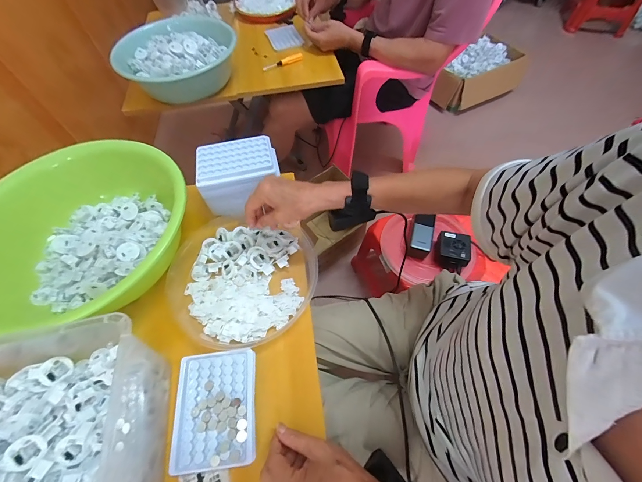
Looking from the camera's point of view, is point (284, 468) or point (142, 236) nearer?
point (284, 468)

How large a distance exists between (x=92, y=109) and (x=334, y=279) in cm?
104.0

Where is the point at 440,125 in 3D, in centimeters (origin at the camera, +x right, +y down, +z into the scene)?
(61.2, -59.2, 144.6)

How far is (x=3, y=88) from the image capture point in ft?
2.206

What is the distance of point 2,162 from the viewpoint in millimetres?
668

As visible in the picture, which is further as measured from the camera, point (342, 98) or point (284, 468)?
point (342, 98)

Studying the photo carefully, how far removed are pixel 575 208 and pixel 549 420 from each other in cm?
15.2

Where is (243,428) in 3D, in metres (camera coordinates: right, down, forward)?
(-0.095, 0.230, 0.346)

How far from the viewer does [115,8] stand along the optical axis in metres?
1.295

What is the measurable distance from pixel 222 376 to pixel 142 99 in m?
0.705

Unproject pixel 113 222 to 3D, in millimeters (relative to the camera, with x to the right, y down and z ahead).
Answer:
(-380, -34, 517)

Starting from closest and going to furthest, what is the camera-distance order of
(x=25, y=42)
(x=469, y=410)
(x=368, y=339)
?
(x=469, y=410) < (x=368, y=339) < (x=25, y=42)

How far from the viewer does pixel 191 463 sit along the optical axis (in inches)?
13.25

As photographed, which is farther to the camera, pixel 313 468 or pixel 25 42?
pixel 25 42

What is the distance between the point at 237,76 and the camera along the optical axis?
0.787 metres

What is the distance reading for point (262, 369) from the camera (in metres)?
0.407

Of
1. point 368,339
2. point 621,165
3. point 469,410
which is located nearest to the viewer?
point 621,165

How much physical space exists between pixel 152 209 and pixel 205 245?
0.142m

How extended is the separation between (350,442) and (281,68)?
0.875 metres

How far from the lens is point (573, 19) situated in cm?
179.5

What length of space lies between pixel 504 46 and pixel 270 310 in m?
1.814

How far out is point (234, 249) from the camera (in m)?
0.498

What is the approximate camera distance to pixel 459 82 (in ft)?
4.483
